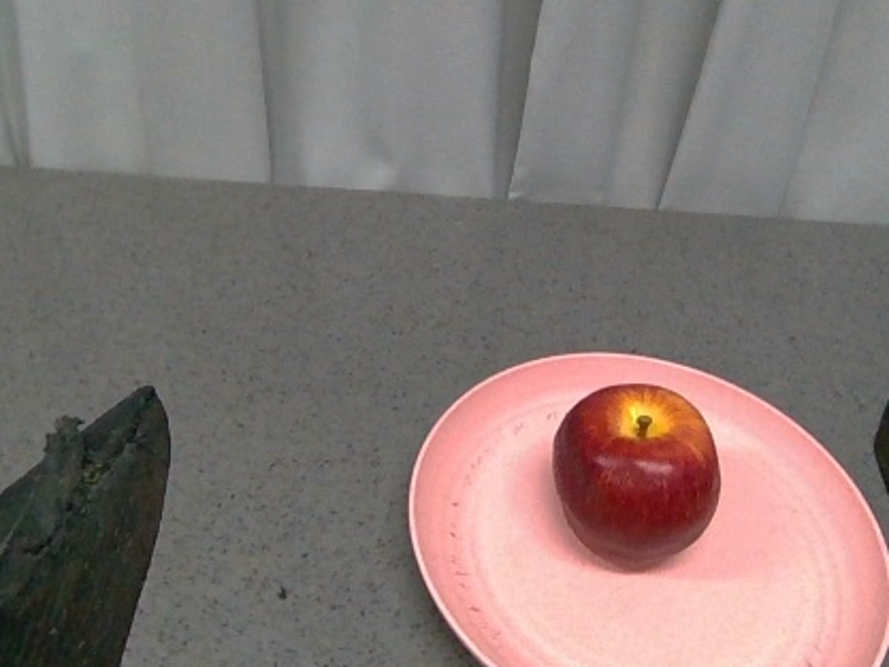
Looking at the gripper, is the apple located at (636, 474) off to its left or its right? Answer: Right.
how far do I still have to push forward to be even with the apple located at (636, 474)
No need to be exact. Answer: 0.20m.
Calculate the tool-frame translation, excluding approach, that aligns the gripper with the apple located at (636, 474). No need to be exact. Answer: 0.08m to the right, then 0.20m down.
